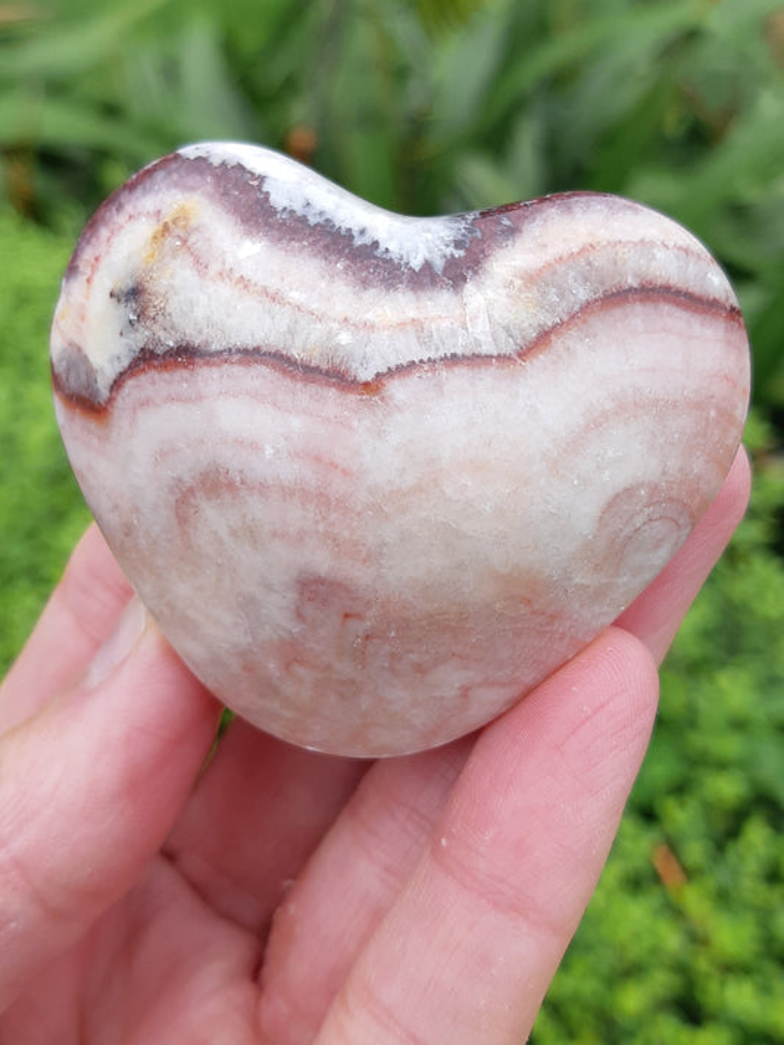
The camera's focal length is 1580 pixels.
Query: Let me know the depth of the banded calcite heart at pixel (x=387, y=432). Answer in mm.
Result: 157
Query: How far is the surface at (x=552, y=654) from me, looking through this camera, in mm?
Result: 173
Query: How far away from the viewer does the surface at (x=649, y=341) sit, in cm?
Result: 16.3
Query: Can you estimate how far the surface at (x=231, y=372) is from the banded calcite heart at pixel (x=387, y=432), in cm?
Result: 1.7
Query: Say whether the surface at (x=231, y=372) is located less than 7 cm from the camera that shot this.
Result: no
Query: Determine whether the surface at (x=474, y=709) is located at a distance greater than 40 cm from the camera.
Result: no
